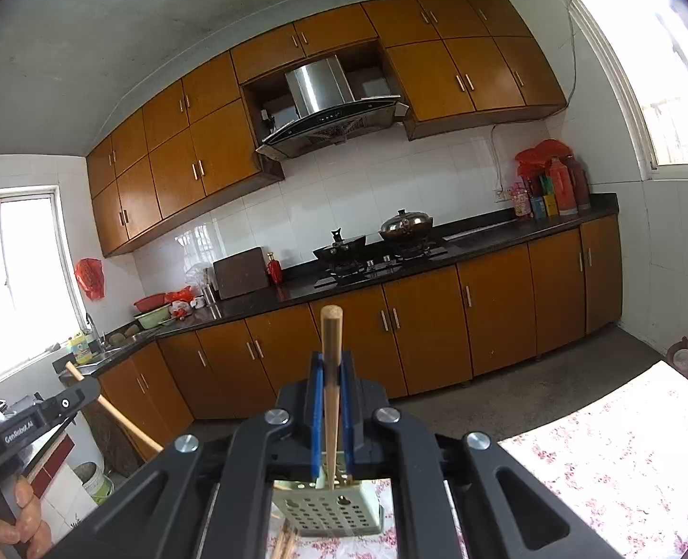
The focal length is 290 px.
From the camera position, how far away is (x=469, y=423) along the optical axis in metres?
1.197

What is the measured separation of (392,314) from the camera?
56.20 inches

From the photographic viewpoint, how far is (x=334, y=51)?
136.7cm

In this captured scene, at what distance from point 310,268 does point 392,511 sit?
1.744m

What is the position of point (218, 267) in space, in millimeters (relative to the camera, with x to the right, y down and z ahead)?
(-931, -91, 2036)

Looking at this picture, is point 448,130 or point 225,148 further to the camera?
point 448,130

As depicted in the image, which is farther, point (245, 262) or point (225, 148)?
point (245, 262)

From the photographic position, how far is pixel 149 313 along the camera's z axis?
6.277 ft

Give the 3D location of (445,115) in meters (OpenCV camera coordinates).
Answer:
(0.572, -0.913, 1.371)

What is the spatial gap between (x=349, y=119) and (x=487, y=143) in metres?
1.007

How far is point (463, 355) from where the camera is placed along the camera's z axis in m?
1.437

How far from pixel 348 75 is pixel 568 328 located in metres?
2.173

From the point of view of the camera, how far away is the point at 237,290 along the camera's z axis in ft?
6.641

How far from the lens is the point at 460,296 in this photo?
4.491 feet

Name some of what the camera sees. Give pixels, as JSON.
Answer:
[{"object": "floral tablecloth", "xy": [594, 463]}, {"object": "bucket", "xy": [95, 482]}]

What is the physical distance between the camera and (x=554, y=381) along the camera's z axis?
1.194 meters

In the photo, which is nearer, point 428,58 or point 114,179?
point 428,58

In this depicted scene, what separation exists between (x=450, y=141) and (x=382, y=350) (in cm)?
143.0
